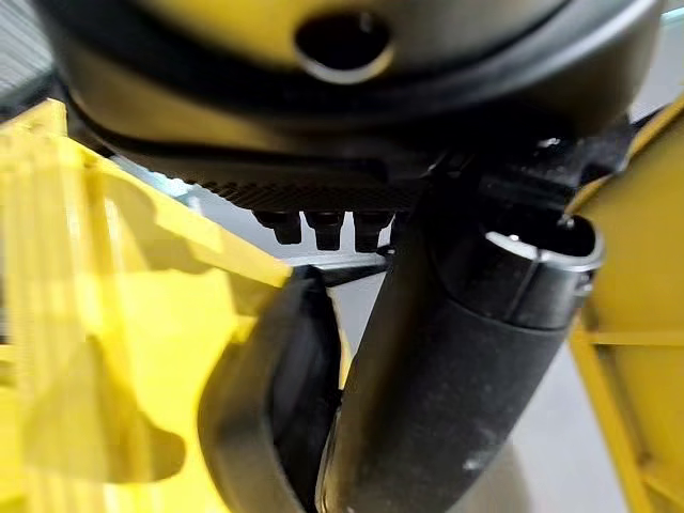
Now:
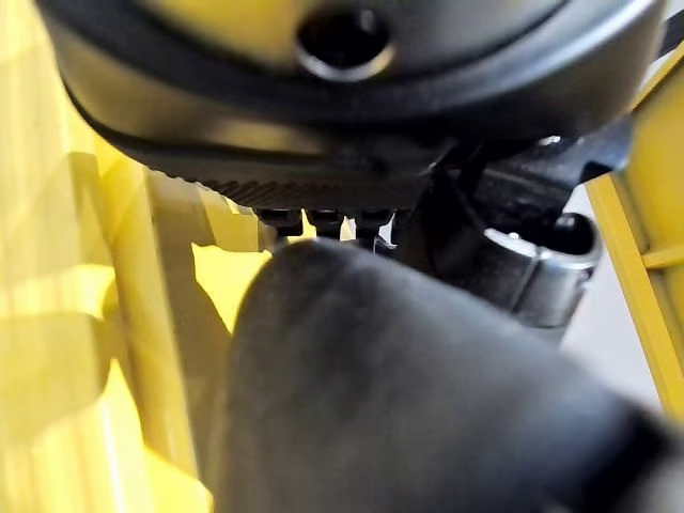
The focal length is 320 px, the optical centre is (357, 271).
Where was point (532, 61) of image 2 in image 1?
on the gripper
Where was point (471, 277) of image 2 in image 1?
on the gripper
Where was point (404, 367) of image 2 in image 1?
out of view
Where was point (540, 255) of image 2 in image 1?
on the gripper
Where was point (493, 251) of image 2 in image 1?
on the gripper
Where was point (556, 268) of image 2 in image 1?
on the gripper
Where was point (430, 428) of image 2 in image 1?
out of view
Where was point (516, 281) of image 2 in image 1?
on the gripper
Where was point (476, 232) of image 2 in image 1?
on the gripper
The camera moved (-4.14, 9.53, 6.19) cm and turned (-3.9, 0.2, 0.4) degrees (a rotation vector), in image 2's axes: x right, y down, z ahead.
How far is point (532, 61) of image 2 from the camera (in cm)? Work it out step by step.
Match in image 1: it moves with the camera, so can't triangulate
Depth ≈ 4.0 cm
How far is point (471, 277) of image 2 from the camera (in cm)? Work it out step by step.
Match in image 1: it moves with the camera, so can't triangulate
Depth ≈ 6.9 cm
